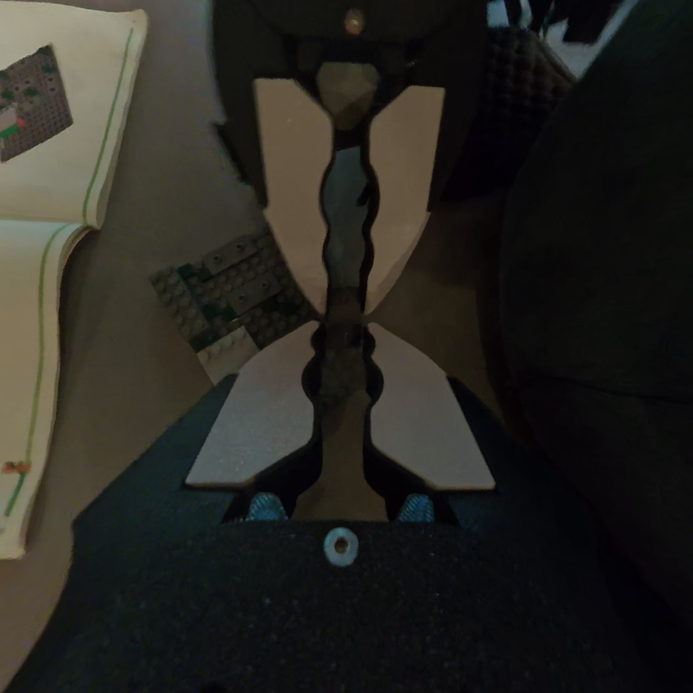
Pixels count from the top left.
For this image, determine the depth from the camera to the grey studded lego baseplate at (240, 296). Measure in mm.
roughly 186 mm
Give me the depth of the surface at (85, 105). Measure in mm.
roughly 213 mm
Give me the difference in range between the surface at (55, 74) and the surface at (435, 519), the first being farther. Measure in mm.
roughly 154 mm
